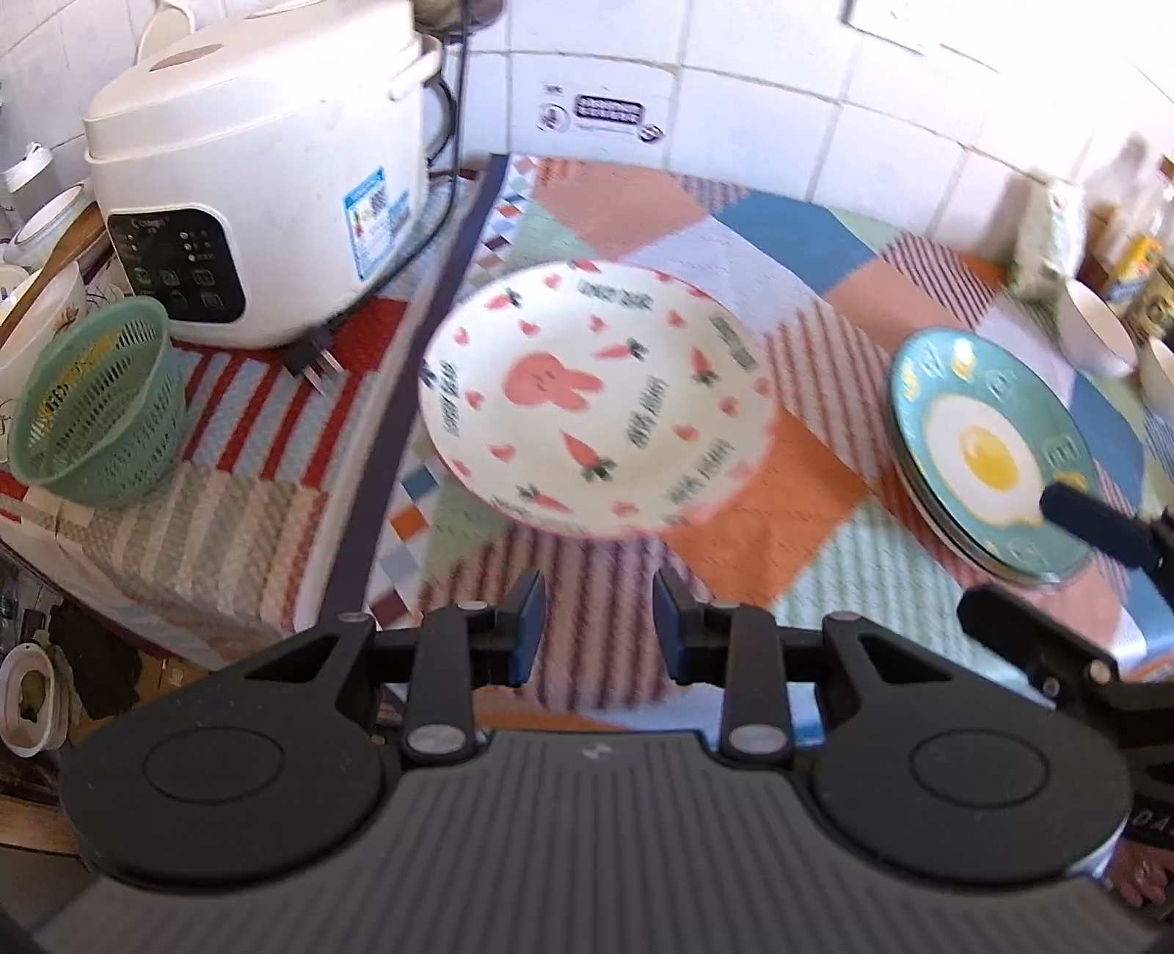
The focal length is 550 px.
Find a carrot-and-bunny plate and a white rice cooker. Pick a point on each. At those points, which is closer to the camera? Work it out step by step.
Carrot-and-bunny plate: pixel (596, 398), depth ≈ 32.4 cm
White rice cooker: pixel (258, 170), depth ≈ 22.2 cm
Depths: 22.2 < 32.4
Answer: white rice cooker
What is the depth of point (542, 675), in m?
0.242
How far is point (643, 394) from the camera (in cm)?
32.8
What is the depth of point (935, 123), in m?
0.383
